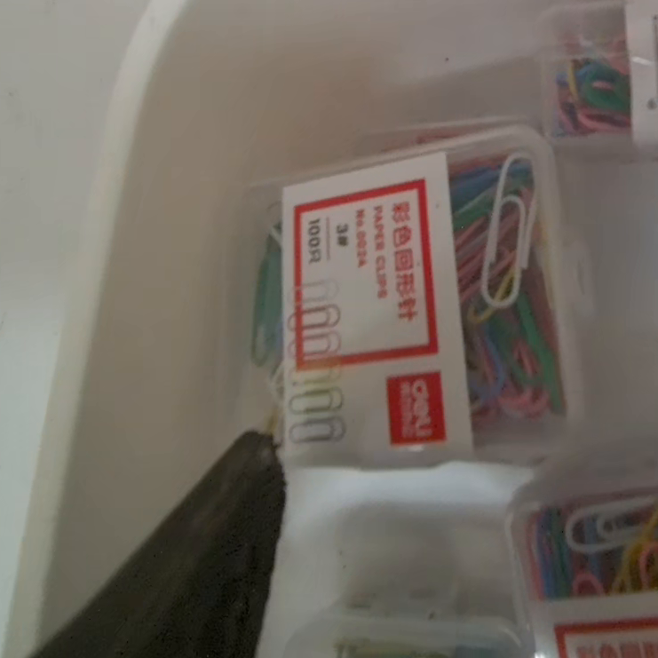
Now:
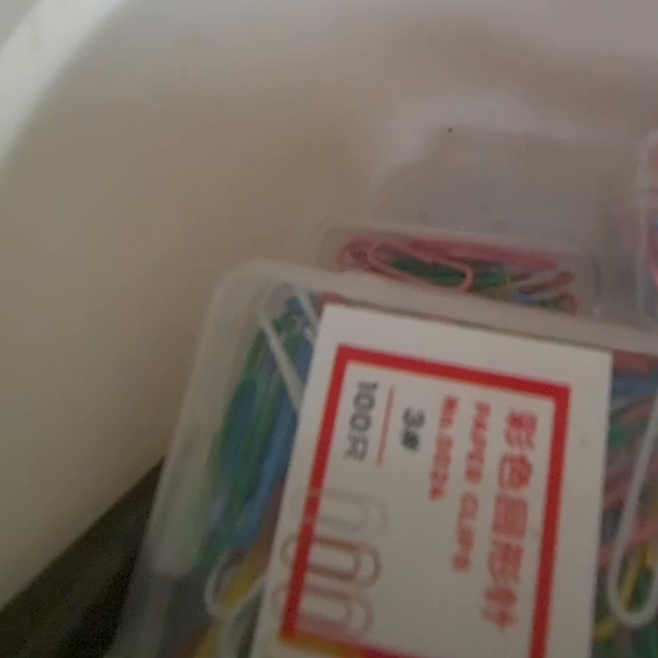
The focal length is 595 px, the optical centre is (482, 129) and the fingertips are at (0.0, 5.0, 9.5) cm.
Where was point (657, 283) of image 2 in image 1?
[563, 120]
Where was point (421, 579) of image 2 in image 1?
[362, 310]
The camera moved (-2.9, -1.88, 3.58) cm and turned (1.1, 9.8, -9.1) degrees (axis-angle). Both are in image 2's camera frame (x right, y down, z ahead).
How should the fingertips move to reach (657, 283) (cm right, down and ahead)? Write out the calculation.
In image 1: (563, 120)
Lens distortion: small
With the camera's turn undone = (563, 120) rotated by (-1.1, -9.8, 9.1) degrees = (461, 136)
Disparity in x = 461 - 657 = -196 px
Pixels from centre = 461 - 482 = -21 px
Depth = (focal length * move right - pixels from centre * move ahead) / disparity = (595 * (-2.9) - (-21) * 3.58) / (-196) = (-1725.5 - (-75.18)) / (-196) = -1650.32 / (-196) = 8.4 cm
Right of the camera: about 2.5 cm
Down from the camera: about 2.0 cm
From the fingertips = (right, down, depth) - fingertips = (2.5, 2.0, 8.4) - (0.0, 5.0, 9.5) = (2.5, -3.0, -1.1) cm
If I closed now, would that point be between the fingertips? no
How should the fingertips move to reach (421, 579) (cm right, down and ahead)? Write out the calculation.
In image 1: (362, 310)
Lens distortion: small
With the camera's turn undone = (362, 310) rotated by (-1.1, -9.8, 9.1) degrees = (220, 302)
Disparity in y = 302 - 579 = -277 px
Pixels from centre = 302 - 129 = 173 px
Depth = (focal length * move down - pixels from centre * move ahead) / disparity = (595 * (-1.88) - 173 * 3.58) / (-277) = (-1118.6 - 619.34) / (-277) = -1737.94 / (-277) = 6.3 cm
Right of the camera: about -0.6 cm
Down from the camera: about 4.5 cm
From the fingertips = (right, down, depth) - fingertips = (-0.6, 4.5, 6.3) - (0.0, 5.0, 9.5) = (-0.6, -0.5, -3.2) cm
If I closed now, would that point be between the fingertips? no
